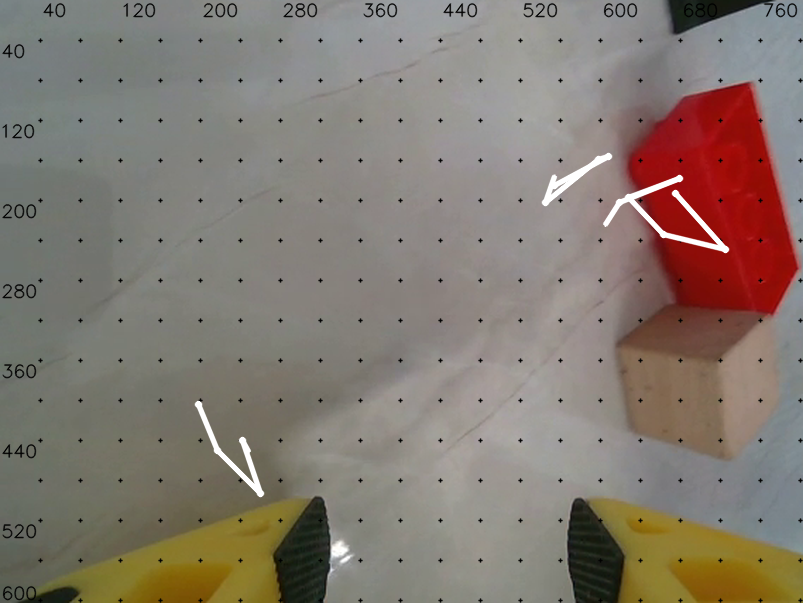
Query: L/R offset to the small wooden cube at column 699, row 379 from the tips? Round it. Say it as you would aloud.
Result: Right by six centimetres
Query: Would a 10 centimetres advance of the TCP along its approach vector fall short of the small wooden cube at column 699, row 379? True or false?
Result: False
